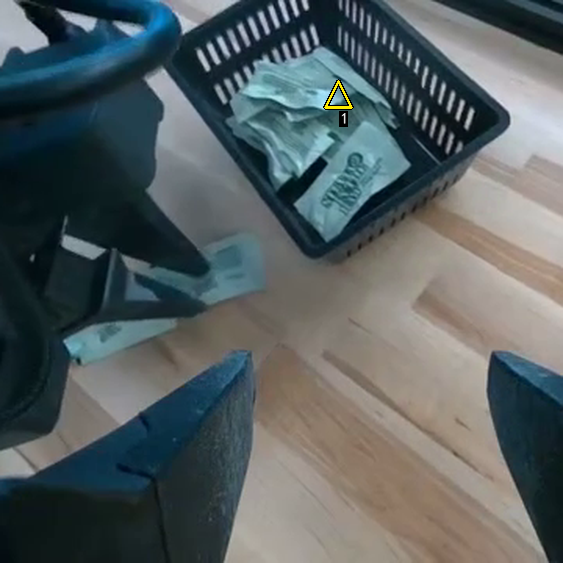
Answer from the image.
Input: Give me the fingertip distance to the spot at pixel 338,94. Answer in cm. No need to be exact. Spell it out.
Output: twenty-one centimetres
